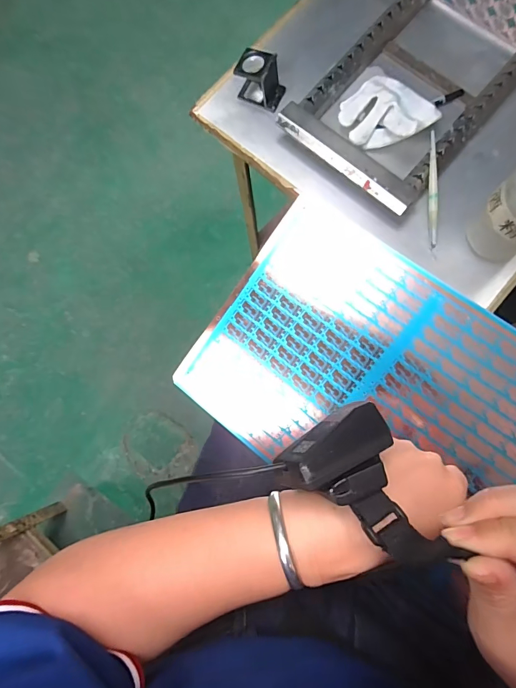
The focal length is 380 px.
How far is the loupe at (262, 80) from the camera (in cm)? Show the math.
Opposite edges: (264, 51), (264, 109)
Actual size ≈ 7.5 cm
Apparent size = 109 - 51 = 58 px
Depth = focal length × actual size / apparent size = 380 × 7.5 / 58 = 49.1 cm
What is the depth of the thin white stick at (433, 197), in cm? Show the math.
Opposite edges: (432, 129), (432, 249)
Actual size ≈ 14.6 cm
Apparent size = 249 - 129 = 120 px
Depth = focal length × actual size / apparent size = 380 × 14.6 / 120 = 46.2 cm
